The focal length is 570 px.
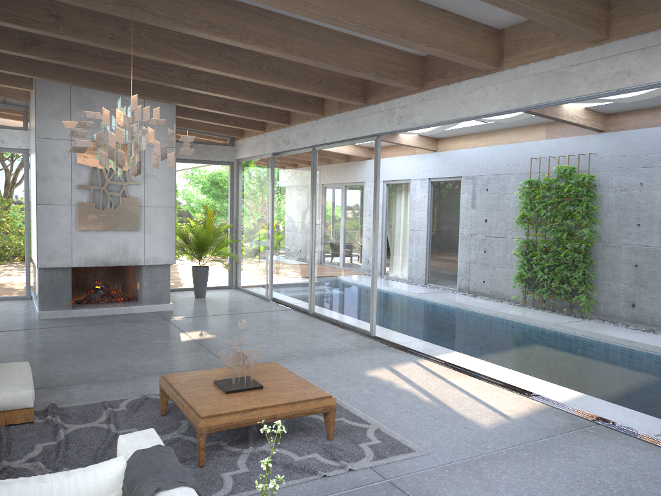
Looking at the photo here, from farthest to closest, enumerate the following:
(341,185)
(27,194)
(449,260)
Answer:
(449,260) → (27,194) → (341,185)

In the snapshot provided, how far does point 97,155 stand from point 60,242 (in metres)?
5.08

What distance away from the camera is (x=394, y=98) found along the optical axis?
23.2 ft

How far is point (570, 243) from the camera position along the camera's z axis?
31.7 feet

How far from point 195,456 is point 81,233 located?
586 cm

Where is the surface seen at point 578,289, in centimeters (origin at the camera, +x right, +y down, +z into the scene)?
(415, 69, 960)

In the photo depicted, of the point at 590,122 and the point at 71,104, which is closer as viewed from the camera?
the point at 71,104

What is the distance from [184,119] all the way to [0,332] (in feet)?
16.8

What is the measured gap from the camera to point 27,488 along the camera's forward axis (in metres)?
2.20

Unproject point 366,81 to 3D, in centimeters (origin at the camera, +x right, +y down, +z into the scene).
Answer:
(48, -222, 760)

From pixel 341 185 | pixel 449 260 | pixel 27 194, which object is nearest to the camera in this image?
pixel 341 185

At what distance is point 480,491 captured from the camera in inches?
141

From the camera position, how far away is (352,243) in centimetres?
829

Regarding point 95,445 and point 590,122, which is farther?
point 590,122

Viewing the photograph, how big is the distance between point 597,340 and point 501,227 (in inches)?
138

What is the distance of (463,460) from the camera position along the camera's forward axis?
4.04 m

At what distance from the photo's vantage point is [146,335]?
25.1 ft

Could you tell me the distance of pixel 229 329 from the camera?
8.16m

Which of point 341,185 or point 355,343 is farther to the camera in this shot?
point 341,185

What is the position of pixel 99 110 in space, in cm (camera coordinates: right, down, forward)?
(-353, -209, 874)

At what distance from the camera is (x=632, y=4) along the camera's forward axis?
173 inches

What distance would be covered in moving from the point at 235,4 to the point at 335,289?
4.52 m

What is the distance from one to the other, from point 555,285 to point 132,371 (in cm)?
741
